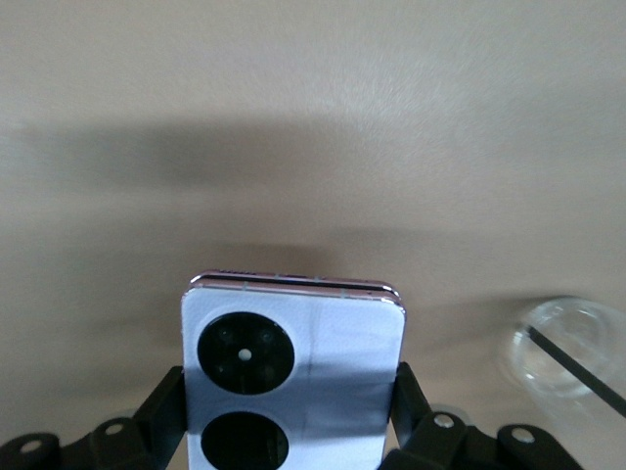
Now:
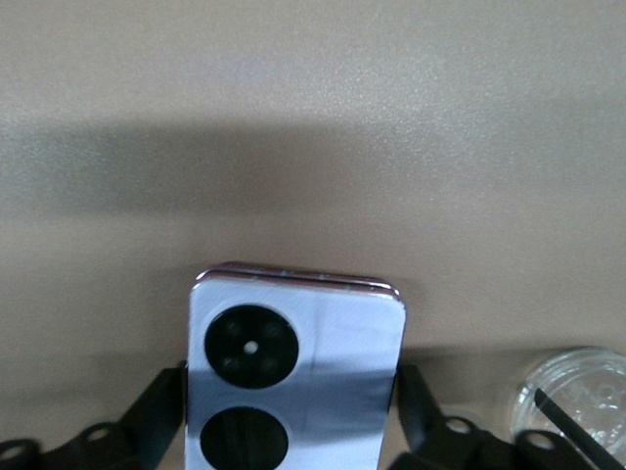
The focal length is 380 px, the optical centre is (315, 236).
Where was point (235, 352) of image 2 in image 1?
moved
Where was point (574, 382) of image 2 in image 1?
[558, 321]
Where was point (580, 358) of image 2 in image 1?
[563, 305]
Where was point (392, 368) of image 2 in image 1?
moved
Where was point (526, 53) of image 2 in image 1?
[514, 65]
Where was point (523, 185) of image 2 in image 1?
[514, 167]
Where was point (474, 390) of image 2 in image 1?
[478, 330]
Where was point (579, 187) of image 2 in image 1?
[557, 167]
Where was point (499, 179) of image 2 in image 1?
[494, 163]
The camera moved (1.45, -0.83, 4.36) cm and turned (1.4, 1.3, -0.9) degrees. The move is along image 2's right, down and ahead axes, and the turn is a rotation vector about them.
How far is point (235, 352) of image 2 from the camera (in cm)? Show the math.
Match in image 1: it moved, so can't triangulate
Depth by eye ≈ 13.2 cm
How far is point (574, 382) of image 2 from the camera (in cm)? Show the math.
Match in image 1: (558, 321)
Lens distortion: small
Corrected for the turn = (558, 321) rotated by (-1.4, -1.3, 0.9) degrees = (546, 333)
Disparity in y = 333 − 382 = -49 px
Pixels from centre = 333 − 236 = 97 px
Depth = (focal length × move down − pixels from centre × move ahead) / disparity = (380 × (-0.83) − 97 × 4.36) / (-49) = (-315.4 − 422.92) / (-49) = -738.32 / (-49) = 15.1 cm
